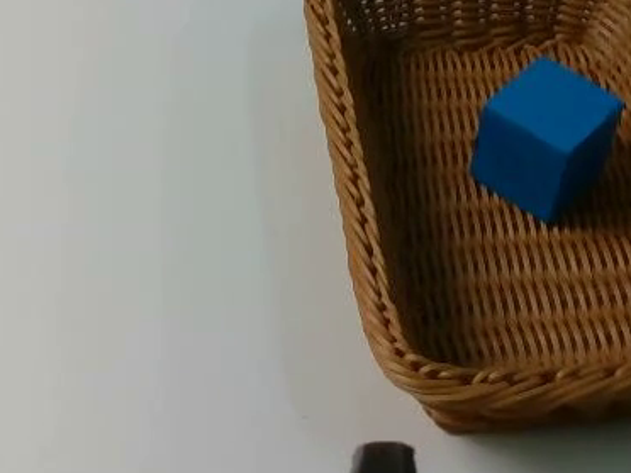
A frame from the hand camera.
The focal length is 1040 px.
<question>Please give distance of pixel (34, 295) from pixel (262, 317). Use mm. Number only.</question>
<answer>105</answer>
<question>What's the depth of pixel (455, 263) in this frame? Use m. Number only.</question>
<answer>0.494</answer>
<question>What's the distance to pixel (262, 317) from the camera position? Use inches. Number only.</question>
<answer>19.0</answer>
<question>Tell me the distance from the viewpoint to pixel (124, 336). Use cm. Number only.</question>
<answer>47.5</answer>
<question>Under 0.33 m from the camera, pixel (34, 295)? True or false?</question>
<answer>False.</answer>
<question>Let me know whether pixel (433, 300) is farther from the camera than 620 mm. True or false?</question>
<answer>False.</answer>
